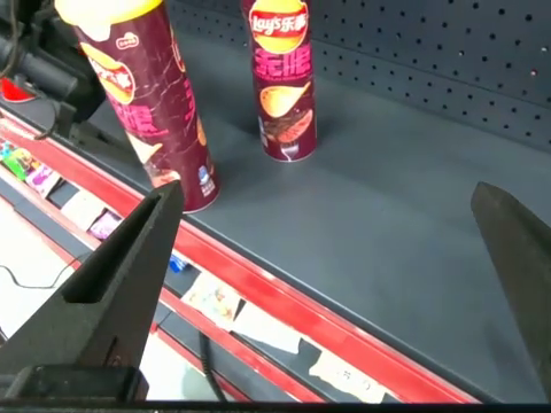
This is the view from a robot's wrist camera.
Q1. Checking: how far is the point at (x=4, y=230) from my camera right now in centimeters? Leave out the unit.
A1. 154.1

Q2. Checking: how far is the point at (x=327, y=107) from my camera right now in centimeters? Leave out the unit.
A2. 48.6

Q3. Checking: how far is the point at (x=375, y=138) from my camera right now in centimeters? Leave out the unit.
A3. 44.1

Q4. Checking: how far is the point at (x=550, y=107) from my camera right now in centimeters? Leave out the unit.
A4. 38.3

